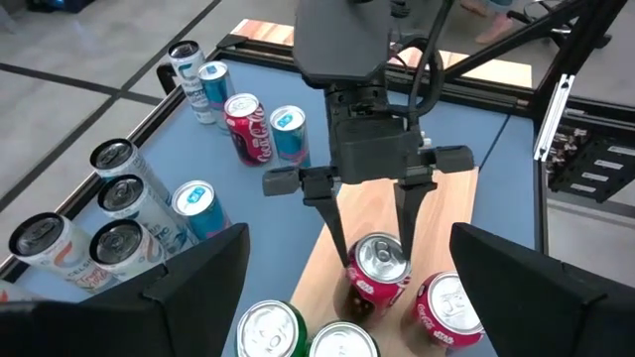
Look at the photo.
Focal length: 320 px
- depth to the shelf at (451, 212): 0.465 meters
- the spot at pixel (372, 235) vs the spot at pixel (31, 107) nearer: the spot at pixel (372, 235)
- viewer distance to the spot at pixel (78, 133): 1.777 meters
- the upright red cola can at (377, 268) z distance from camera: 0.293 meters
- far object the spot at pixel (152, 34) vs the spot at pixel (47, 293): the spot at pixel (152, 34)
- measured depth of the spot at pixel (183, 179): 0.586 meters
